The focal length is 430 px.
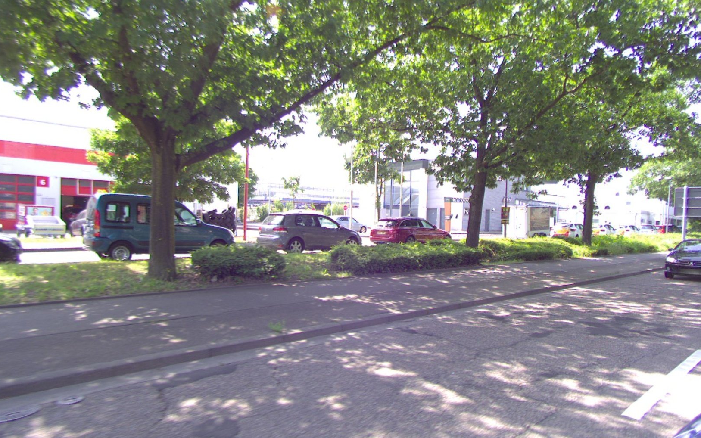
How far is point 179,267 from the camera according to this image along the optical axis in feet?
31.6

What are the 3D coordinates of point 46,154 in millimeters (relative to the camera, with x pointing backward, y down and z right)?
(-28200, -4118, -20327)

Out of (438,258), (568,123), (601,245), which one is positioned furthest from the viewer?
(601,245)

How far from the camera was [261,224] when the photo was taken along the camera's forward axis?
48.8ft

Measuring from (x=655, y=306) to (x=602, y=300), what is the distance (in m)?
0.93

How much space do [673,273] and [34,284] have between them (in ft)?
60.5

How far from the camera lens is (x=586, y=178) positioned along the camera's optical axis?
86.6ft

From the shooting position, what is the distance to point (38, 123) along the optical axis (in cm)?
2790

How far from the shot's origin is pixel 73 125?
95.4 ft

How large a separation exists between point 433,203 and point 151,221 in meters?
41.8

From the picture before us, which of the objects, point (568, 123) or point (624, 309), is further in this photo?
point (568, 123)

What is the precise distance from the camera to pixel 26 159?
27.5 m

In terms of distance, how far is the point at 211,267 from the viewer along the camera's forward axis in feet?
27.6

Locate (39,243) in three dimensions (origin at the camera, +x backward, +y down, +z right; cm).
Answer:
(-1660, 92, -1228)

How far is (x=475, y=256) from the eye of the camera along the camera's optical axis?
1426 cm

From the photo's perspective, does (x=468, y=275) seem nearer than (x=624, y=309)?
No

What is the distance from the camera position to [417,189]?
49.0 m

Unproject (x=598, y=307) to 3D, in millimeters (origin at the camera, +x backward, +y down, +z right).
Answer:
(-8564, 1688, 4911)

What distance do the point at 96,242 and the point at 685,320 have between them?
12.4 metres

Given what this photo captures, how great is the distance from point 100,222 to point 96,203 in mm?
489

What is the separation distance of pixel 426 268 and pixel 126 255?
8.12 meters

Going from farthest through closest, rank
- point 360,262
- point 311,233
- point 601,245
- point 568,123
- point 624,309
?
1. point 601,245
2. point 568,123
3. point 311,233
4. point 360,262
5. point 624,309

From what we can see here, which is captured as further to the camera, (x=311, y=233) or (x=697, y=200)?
(x=697, y=200)
